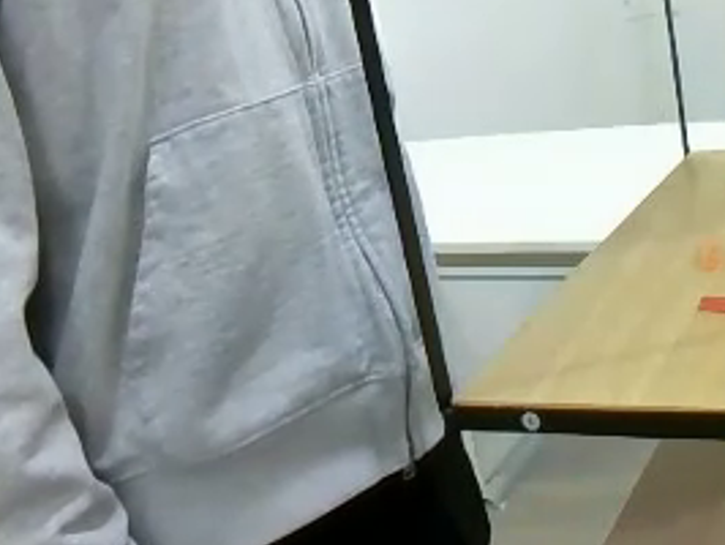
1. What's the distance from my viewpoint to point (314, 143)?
Point (314, 143) sits about 60.1 centimeters away.
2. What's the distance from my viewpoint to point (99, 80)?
Point (99, 80) sits about 50.8 centimeters away.
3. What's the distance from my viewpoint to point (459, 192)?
Point (459, 192) sits about 140.5 centimeters away.
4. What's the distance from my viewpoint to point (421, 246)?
Point (421, 246) sits about 37.6 centimeters away.
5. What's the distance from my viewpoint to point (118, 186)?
Point (118, 186) sits about 51.5 centimeters away.
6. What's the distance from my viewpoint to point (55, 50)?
Point (55, 50) sits about 49.2 centimeters away.
